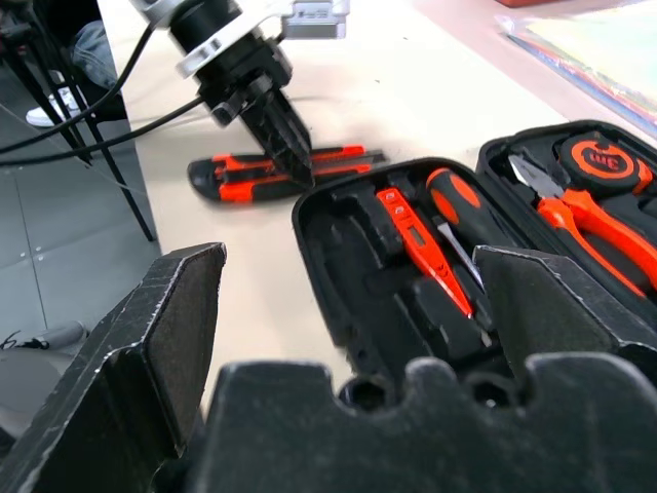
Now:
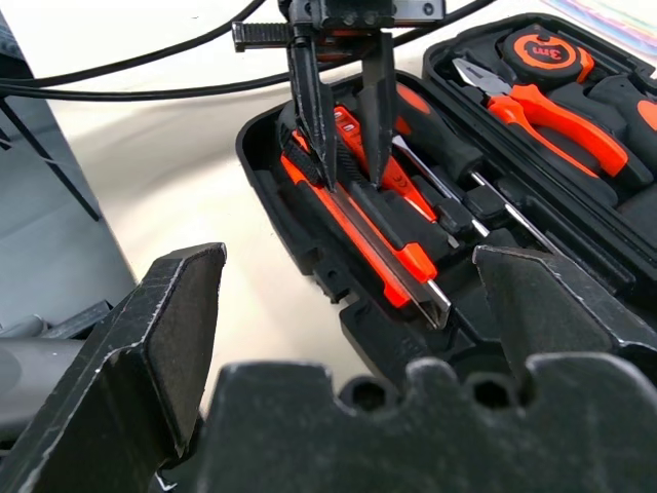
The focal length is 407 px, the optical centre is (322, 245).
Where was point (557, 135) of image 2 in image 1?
[607, 244]
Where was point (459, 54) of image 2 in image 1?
[515, 152]
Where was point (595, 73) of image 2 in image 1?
[653, 186]
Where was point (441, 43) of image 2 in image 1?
[499, 139]
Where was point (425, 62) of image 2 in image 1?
[481, 156]
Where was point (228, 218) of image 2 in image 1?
[274, 278]
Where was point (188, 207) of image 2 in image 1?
[239, 262]
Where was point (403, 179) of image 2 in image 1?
[445, 268]
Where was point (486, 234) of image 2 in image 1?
hidden
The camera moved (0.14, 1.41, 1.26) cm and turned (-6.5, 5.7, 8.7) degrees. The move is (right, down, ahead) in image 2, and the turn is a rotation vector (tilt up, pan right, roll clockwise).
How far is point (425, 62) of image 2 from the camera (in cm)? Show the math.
In image 1: (481, 156)
Lens distortion: small
Corrected for the turn = (481, 156) rotated by (6.5, -5.7, -8.7) degrees = (422, 90)
Parallax in y = 90 - 62 = 28 px
Pixels from centre = 90 - 245 = -155 px
Depth = (focal length × move down - pixels from centre × move ahead) / parallax = (407 × 1.41 - (-155) × 1.26) / 28 = (573.87 - (-195.3)) / 28 = 769.17 / 28 = 27.5 cm
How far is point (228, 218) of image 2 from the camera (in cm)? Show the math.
In image 1: (274, 278)
Lens distortion: small
Corrected for the turn = (274, 278) rotated by (6.5, -5.7, -8.7) degrees = (235, 242)
Parallax in y = 242 - 218 = 24 px
Pixels from centre = 242 - 245 = -3 px
Depth = (focal length × move down - pixels from centre × move ahead) / parallax = (407 × 1.41 - (-3) × 1.26) / 24 = (573.87 - (-3.78)) / 24 = 577.65 / 24 = 24.1 cm
